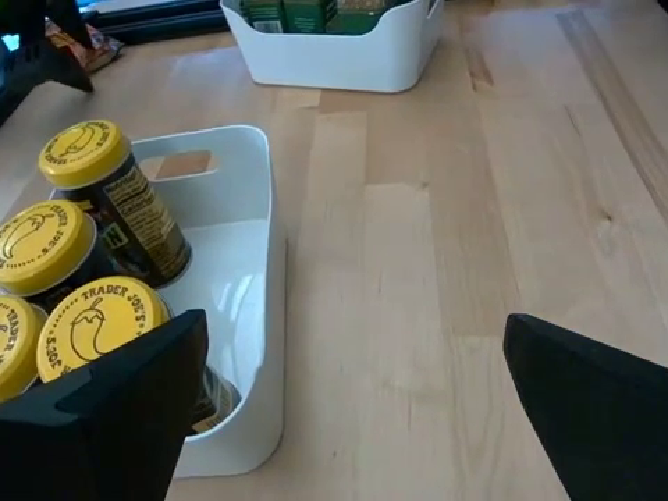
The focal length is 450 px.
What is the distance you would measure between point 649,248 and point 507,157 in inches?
4.47

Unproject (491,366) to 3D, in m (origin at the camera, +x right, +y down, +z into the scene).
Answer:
(0.085, 0.063, 0.250)

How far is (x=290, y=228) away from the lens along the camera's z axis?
0.33 metres

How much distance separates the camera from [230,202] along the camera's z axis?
0.32 meters

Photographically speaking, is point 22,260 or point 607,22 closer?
point 22,260

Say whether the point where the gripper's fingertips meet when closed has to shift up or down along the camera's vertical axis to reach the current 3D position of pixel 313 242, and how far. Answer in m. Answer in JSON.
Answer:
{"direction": "up", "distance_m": 0.026}

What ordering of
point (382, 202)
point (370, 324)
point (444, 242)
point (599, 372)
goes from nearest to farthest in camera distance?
point (599, 372)
point (370, 324)
point (444, 242)
point (382, 202)

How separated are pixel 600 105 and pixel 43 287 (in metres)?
0.41

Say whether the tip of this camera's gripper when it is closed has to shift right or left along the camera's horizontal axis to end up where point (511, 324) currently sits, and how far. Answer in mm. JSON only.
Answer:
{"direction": "right", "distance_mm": 38}

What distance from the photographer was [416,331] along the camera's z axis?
0.27 metres

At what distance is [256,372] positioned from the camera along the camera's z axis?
0.18 metres

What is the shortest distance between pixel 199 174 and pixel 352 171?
123mm

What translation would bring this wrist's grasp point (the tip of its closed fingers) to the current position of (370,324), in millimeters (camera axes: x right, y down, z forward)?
(19, 25, 166)

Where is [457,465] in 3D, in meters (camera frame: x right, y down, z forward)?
(0.059, 0.105, 0.221)

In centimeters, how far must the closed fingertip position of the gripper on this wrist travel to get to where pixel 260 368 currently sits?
8.7

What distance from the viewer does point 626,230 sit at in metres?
0.30

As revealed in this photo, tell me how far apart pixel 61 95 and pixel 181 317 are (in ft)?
1.84

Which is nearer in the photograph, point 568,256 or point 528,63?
point 568,256

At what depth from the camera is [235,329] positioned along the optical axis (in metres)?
0.28

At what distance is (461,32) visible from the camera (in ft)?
1.58

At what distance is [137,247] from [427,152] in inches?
9.13

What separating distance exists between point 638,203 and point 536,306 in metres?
0.11

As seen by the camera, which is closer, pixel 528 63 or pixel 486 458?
pixel 486 458

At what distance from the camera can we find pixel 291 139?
0.40 m

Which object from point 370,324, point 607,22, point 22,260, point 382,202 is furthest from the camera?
point 607,22

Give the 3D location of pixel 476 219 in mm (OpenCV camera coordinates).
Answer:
(98, -21, 318)

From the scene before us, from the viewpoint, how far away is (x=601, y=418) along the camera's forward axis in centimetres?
7.7
